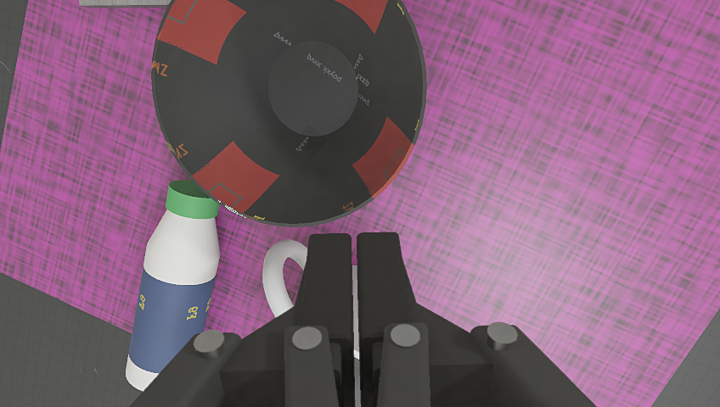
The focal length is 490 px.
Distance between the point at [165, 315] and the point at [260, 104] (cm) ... 13
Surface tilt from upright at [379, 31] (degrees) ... 35
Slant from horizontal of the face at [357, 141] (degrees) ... 51
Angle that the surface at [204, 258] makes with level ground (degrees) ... 62
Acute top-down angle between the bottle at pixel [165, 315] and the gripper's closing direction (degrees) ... 73
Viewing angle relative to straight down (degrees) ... 16
